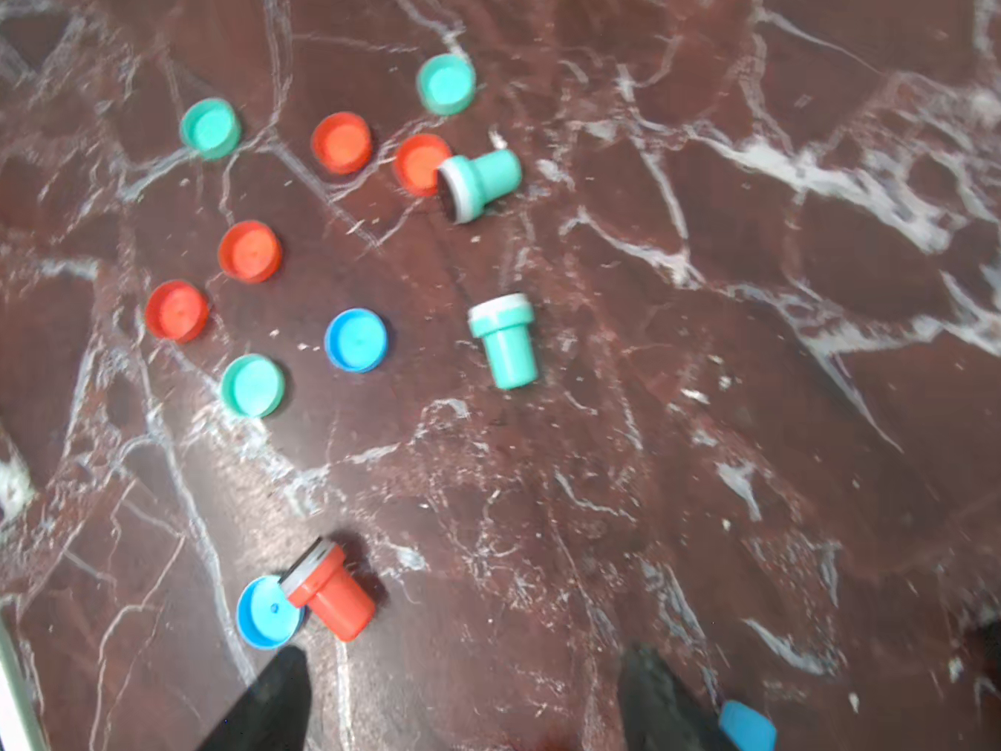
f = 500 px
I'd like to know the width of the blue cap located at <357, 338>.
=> Approximately 2.9 centimeters
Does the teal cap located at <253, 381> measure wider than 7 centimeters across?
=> Nope
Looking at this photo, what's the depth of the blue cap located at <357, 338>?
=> Approximately 23.0 centimeters
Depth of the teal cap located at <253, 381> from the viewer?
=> Approximately 23.1 centimeters
